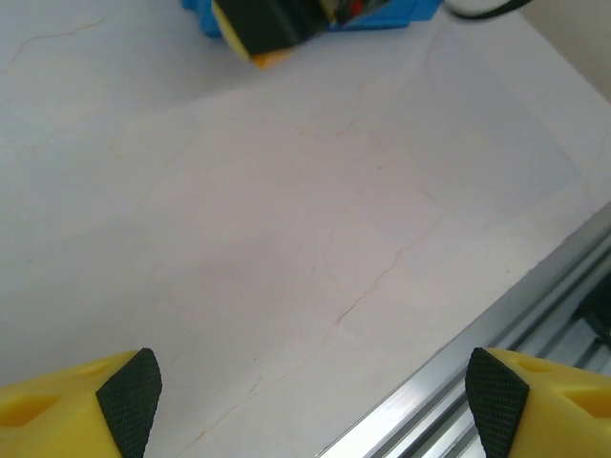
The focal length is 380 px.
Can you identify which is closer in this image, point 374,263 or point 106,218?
point 106,218

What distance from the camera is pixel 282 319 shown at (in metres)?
0.281

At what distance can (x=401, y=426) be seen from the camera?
0.901 ft

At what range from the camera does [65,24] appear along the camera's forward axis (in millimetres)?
343

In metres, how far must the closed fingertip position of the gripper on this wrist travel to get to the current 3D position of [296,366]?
0.188

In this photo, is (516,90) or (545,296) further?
(516,90)

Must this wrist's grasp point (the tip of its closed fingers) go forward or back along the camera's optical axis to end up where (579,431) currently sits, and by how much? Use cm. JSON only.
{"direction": "back", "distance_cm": 3.6}

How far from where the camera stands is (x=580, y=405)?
0.070 m

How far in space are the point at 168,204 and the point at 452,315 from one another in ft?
0.842

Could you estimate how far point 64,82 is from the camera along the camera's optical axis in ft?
1.036

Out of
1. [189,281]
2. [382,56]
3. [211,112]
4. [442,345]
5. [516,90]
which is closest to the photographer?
[189,281]

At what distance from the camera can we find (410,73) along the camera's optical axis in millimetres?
460

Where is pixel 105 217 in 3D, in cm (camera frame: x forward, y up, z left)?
(27.6, 0.8, 14.9)

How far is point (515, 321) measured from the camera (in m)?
0.349

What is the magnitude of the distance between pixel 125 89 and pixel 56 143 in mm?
78

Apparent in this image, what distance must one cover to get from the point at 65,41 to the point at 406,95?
0.351m

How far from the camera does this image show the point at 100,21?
1.168 feet

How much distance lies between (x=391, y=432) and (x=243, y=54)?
10.75 inches

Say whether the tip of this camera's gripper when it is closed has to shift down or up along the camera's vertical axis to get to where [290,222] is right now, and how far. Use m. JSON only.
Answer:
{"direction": "up", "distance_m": 0.040}

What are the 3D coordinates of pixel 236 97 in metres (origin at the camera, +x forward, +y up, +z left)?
(0.363, 0.127, 0.068)

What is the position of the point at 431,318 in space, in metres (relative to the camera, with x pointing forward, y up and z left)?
(0.319, -0.077, -0.107)

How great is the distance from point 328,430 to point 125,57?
1.186 feet

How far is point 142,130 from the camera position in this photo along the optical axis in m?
0.318

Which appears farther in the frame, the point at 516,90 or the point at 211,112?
the point at 516,90

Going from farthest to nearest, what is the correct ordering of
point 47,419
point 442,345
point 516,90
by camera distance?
point 516,90, point 442,345, point 47,419

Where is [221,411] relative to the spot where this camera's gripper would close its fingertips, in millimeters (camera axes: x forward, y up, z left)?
(150, -85, 56)

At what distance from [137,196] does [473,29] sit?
0.538 m
